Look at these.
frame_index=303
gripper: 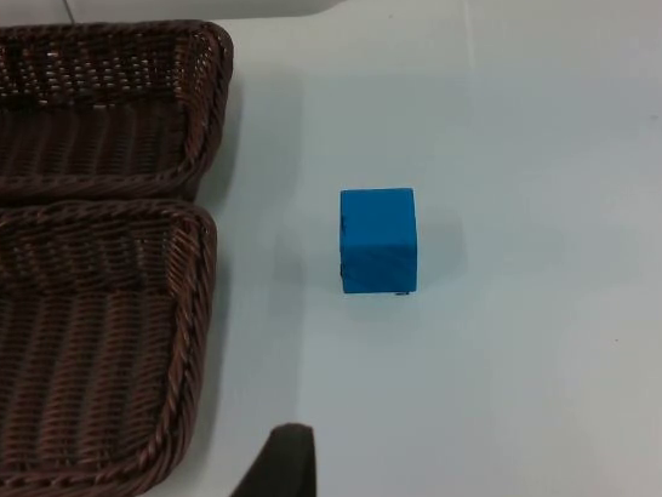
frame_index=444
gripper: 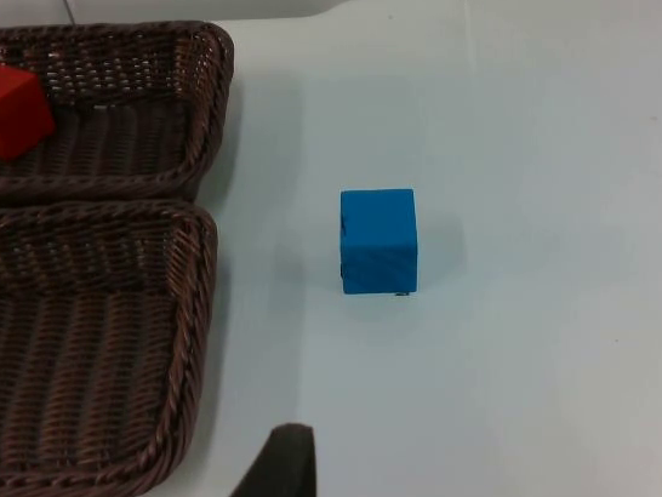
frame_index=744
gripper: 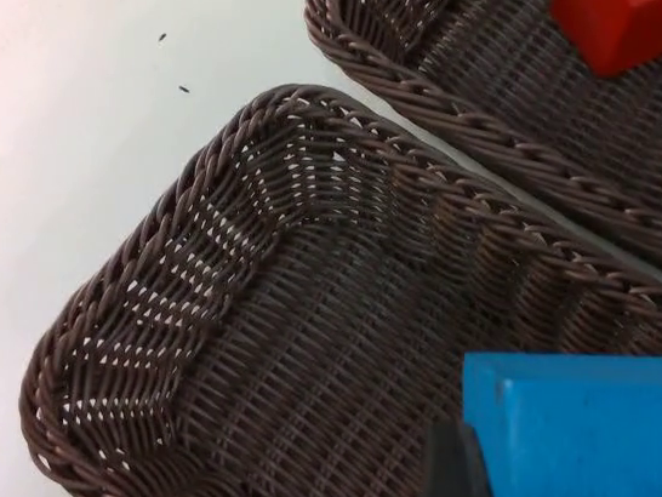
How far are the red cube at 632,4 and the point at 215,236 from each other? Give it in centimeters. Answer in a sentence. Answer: In the real scene, the red cube at 632,4 and the point at 215,236 are separated by 20.0cm, point to point.
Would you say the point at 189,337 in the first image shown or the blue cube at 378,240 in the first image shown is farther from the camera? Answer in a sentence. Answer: Checking the point at 189,337 in the first image shown against the blue cube at 378,240 in the first image shown, the farther from the camera turns out to be the blue cube at 378,240 in the first image shown.
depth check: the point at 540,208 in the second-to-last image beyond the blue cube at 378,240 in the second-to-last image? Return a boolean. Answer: true
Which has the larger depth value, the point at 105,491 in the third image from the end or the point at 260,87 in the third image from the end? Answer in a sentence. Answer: In terms of distance to the camera, between the point at 105,491 in the third image from the end and the point at 260,87 in the third image from the end the larger belongs to the point at 260,87 in the third image from the end.
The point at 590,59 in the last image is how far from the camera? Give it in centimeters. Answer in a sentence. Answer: The point at 590,59 in the last image appears at a camera distance of 35.0cm.
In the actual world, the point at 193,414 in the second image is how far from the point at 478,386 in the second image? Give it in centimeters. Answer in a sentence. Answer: The segment joining the point at 193,414 in the second image and the point at 478,386 in the second image has a length of 16.7cm.
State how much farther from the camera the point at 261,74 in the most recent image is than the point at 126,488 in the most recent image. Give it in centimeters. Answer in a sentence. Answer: Behind the point at 126,488 in the most recent image, at a greater camera distance, sits the point at 261,74 in the most recent image, by 12.7cm.
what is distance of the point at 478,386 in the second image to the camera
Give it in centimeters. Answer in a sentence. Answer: The point at 478,386 in the second image appears at a camera distance of 43.2cm.
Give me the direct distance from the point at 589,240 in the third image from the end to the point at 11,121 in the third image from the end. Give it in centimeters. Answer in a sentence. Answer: The distance separating the point at 589,240 in the third image from the end and the point at 11,121 in the third image from the end is roughly 46.1cm.
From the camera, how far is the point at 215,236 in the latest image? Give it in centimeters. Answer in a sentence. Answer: The camera is separated from the point at 215,236 in the latest image by 33.0cm.
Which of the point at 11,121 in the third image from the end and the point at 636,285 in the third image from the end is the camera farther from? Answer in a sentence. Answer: Between the point at 11,121 in the third image from the end and the point at 636,285 in the third image from the end, the more distant from the lens is the point at 11,121 in the third image from the end.
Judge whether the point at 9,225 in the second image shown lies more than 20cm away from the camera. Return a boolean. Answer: true
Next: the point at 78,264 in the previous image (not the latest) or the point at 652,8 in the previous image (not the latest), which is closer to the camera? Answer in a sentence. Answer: Looking at the point at 78,264 in the previous image (not the latest) and the point at 652,8 in the previous image (not the latest), the camera sits closer to the point at 78,264 in the previous image (not the latest).
